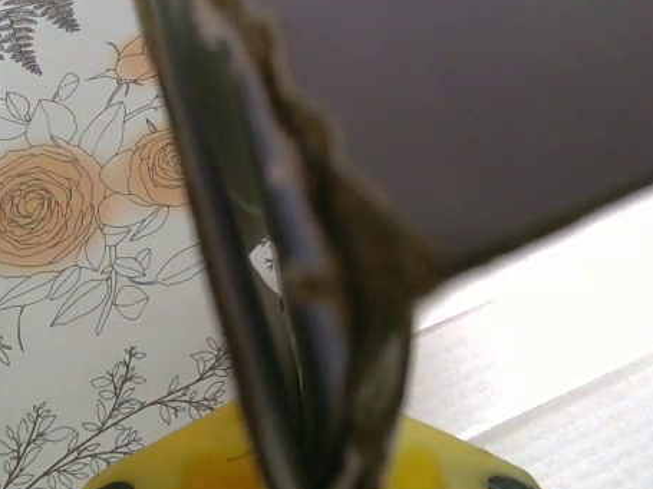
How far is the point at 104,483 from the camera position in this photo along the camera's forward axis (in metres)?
0.064

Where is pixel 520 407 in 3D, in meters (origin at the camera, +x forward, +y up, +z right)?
(0.151, -0.043, 0.050)

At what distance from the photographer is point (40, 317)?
0.148 meters

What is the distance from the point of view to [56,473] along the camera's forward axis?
0.138 metres

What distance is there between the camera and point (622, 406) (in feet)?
0.500

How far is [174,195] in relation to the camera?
0.161 meters

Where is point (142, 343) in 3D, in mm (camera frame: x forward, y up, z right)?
(148, -26, -49)

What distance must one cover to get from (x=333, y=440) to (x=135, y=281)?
3.80 inches

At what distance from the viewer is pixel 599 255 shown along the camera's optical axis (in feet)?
0.541

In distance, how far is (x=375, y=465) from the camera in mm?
74

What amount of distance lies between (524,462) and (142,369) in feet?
0.331

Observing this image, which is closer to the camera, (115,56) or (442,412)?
(442,412)

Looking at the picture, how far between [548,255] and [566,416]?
44 mm

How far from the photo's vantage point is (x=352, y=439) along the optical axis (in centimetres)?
7.6

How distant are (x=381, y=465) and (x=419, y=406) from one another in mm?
78

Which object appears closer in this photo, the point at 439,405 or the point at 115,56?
the point at 439,405

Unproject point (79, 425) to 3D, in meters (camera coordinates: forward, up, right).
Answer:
(0.141, -0.046, -0.063)

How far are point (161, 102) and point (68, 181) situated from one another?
0.037 metres

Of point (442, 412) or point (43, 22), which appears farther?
point (43, 22)

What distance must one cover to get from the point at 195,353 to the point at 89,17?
0.117m

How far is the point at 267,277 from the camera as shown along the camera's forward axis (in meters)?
0.156
